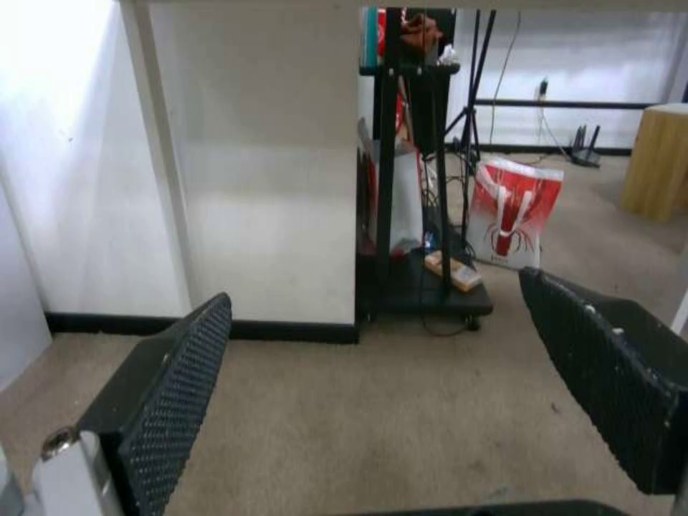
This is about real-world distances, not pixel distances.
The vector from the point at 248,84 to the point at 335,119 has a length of 20.0 cm.
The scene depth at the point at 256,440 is 75.6 cm.
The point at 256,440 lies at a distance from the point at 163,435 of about 74.2 cm.
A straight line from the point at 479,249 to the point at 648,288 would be 60.0 cm long.
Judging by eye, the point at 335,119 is 79.5 cm from the camera.
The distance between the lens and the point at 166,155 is 78.8 cm.
